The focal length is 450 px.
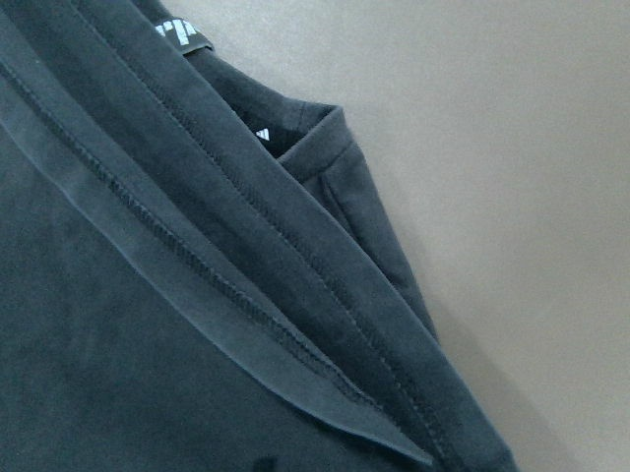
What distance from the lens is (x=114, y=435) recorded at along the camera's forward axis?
187 millimetres

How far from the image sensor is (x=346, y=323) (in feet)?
0.59

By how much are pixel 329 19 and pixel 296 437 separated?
0.18 meters

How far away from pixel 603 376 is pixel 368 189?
117 millimetres

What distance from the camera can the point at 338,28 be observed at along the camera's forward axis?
0.20m

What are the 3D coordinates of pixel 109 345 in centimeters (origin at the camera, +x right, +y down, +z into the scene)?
(-8.9, 4.8, 19.5)

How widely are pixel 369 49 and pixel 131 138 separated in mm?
111

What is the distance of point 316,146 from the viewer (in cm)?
19.0

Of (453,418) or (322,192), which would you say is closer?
(453,418)

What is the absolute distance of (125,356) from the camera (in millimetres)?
194

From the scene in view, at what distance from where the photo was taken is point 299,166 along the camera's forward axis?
0.622 ft

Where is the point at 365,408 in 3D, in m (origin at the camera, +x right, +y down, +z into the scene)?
(0.019, 0.066, 0.172)

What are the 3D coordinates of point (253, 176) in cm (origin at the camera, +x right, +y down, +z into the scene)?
(-2.6, -2.4, 18.8)

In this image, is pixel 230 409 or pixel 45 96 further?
pixel 45 96

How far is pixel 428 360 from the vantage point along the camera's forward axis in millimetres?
172

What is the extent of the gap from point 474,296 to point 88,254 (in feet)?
0.55

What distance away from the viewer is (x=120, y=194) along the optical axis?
0.624 ft

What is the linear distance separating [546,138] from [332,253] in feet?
0.33

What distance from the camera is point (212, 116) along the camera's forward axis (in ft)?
0.63

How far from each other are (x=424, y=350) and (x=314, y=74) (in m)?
0.13
